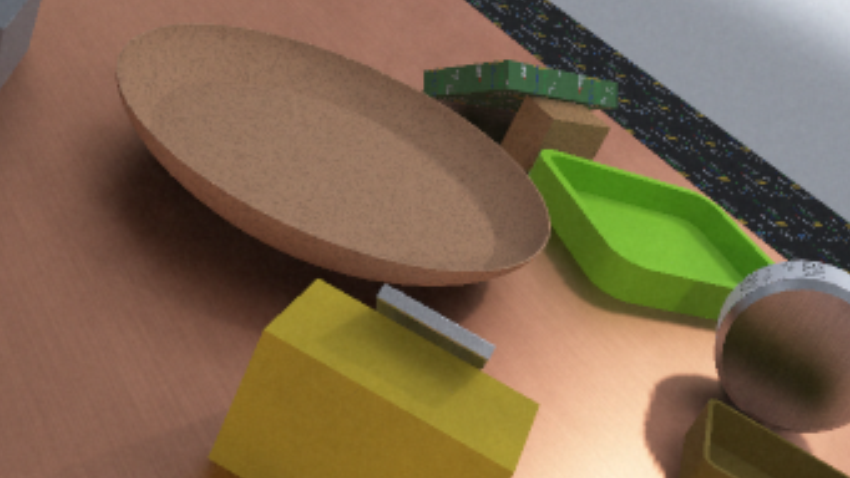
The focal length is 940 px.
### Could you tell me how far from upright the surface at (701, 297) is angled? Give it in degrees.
1°

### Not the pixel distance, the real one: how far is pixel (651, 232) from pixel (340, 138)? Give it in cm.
23.3 cm

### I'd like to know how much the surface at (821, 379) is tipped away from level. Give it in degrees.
90°

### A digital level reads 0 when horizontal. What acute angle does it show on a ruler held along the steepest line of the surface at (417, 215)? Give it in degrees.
0°

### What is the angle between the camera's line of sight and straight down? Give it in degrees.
64°

